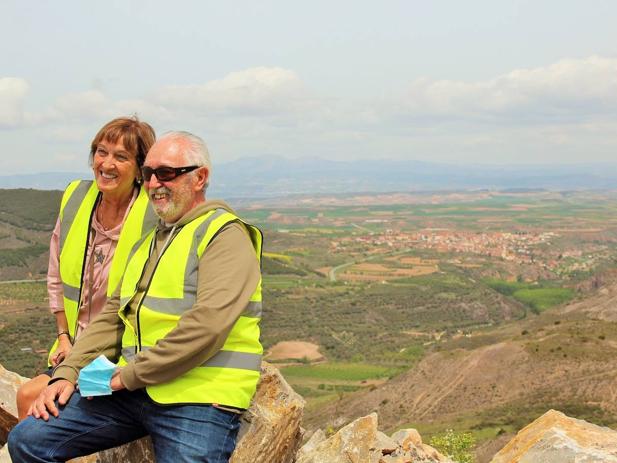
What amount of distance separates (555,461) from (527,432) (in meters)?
1.07

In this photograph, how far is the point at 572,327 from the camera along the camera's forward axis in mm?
33982

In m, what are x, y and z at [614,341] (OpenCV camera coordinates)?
(15.41, 5.56, 28.15)

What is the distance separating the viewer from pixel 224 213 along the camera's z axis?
3670mm

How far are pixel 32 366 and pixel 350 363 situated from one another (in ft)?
112

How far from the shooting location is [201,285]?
3390 mm

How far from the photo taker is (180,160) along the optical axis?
12.4 ft

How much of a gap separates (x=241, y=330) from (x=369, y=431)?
1.91 metres

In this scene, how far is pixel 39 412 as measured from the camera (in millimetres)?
3501

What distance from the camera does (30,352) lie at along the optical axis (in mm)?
25232

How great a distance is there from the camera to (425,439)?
71.5 feet

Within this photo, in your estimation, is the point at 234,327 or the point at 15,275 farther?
the point at 15,275

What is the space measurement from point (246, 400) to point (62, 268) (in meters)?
1.95

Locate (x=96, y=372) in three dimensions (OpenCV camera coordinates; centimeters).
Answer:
(-130, 86, 351)

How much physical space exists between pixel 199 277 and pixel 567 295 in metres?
79.8

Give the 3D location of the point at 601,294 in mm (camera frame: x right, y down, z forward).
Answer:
(27643, 5949, 52890)

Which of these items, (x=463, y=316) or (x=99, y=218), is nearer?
(x=99, y=218)

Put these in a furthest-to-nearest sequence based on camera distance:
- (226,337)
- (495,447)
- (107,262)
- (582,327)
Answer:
(582,327) > (495,447) > (107,262) > (226,337)

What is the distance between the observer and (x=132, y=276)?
383 centimetres

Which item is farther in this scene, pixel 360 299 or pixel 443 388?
pixel 360 299

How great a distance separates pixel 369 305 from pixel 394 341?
15.1 meters

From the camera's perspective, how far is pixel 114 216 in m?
4.52

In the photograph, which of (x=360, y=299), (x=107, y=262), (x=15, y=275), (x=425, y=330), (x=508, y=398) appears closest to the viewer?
(x=107, y=262)
